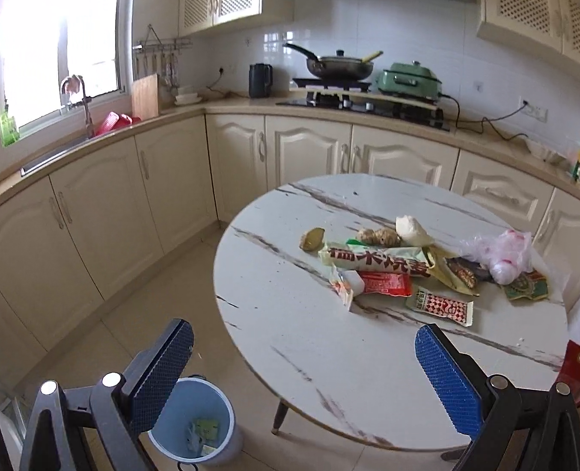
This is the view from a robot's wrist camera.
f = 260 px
Input: Who is nearer to the camera, the smooth pale-blue bin located at <197, 425> or the flat red-and-white checked packet located at <439, 305>?
Output: the flat red-and-white checked packet
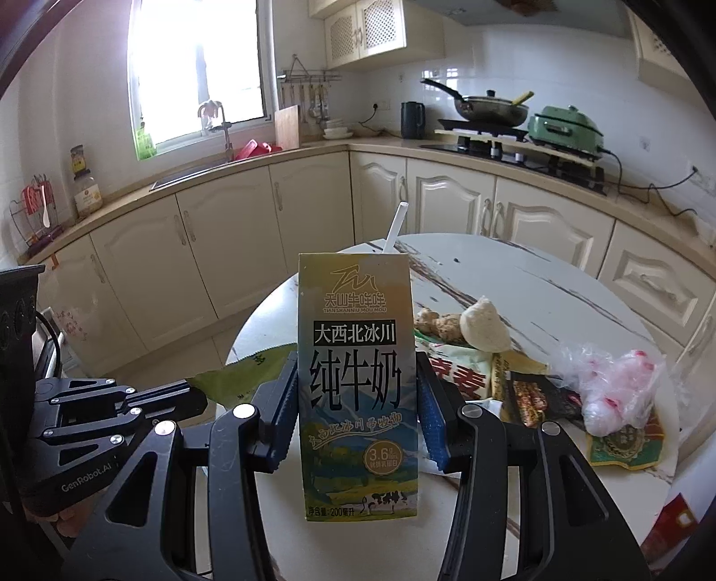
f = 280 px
Input: Who is nearer to the camera, the milk carton located at <358, 380> or the point at <287, 191>?
Output: the milk carton located at <358, 380>
